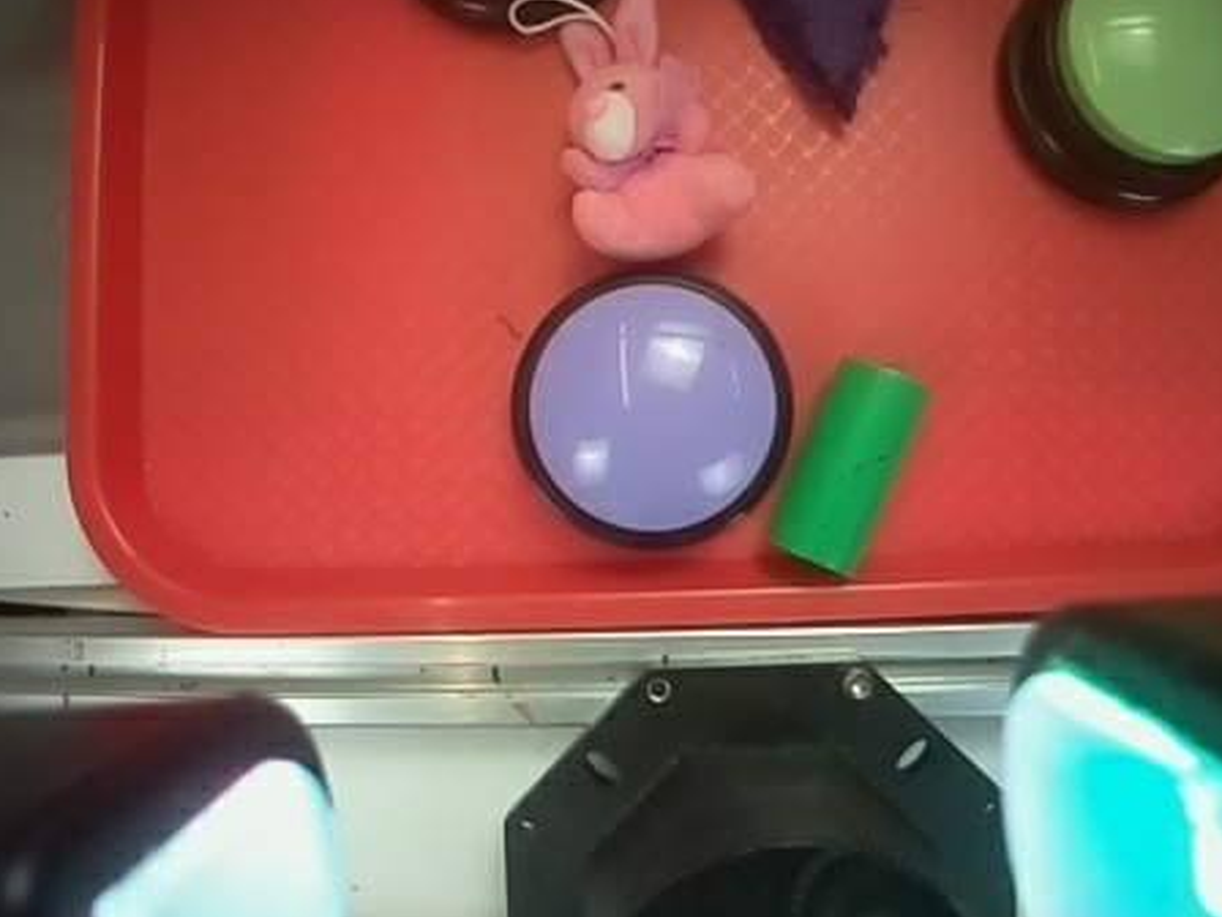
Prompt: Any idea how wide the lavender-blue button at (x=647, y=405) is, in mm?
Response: I'd say 80 mm.

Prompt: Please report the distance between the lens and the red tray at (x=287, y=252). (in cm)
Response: Somewhere near 28.5 cm.

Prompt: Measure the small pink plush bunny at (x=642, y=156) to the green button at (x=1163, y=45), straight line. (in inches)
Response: Somewhere around 6.2 in.

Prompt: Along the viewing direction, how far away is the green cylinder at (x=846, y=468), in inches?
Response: About 10.3 in from the camera.

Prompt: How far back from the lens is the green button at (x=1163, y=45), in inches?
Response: Somewhere near 10.2 in.

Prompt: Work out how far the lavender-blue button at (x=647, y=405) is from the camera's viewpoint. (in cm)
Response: About 25.0 cm.

